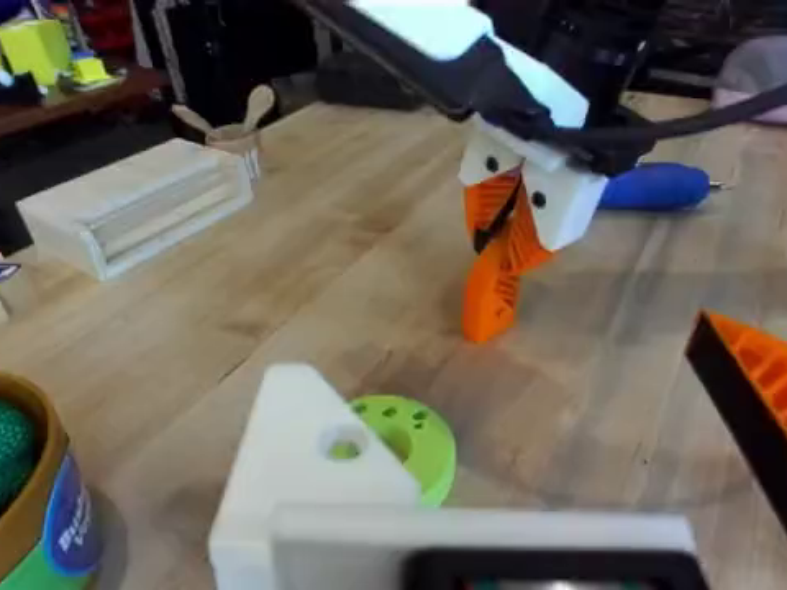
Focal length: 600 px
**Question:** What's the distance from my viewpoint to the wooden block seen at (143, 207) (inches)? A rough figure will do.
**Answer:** 23 inches

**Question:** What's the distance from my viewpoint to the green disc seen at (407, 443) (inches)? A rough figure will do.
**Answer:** 14 inches

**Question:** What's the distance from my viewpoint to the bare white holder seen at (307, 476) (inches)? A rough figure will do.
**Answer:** 4 inches

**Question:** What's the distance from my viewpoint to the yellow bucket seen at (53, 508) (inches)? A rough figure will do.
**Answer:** 10 inches

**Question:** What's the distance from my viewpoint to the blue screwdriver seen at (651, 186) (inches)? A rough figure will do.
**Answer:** 23 inches

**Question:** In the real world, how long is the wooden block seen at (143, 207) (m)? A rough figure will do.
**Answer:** 0.22 meters

